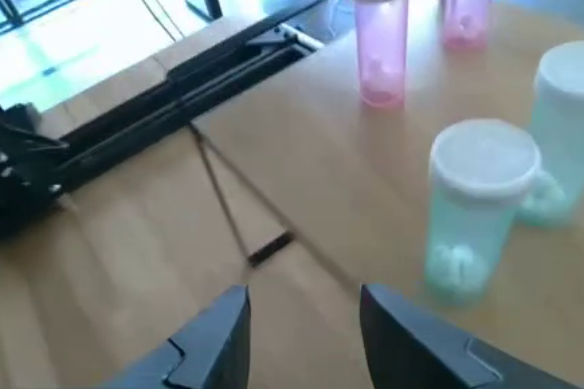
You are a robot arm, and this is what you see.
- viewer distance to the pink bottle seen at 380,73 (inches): 8.4
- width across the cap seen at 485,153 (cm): 2.7
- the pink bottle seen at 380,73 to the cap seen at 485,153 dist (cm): 11.5
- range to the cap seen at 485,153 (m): 0.112
